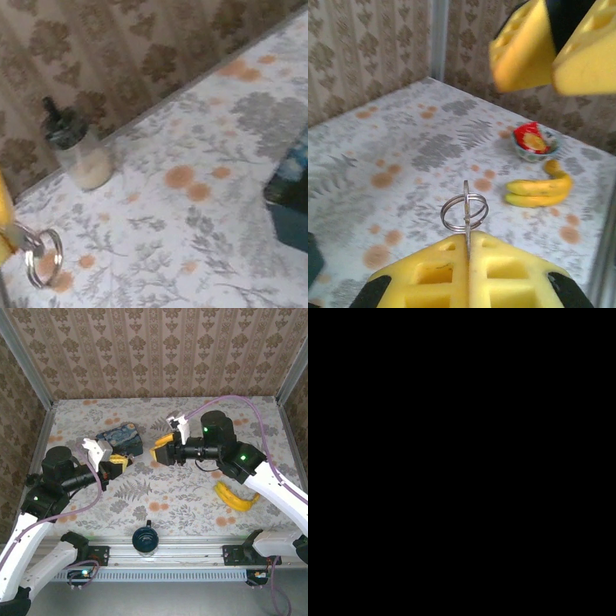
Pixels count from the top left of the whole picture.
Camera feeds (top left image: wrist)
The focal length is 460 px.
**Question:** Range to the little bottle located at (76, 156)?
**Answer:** 0.611 meters.

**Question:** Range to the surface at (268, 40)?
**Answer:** 0.752 meters.

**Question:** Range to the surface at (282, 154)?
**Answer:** 0.584 meters.

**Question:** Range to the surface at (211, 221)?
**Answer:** 0.549 meters.

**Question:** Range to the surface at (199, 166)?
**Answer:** 0.615 meters.

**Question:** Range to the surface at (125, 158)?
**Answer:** 0.677 meters.

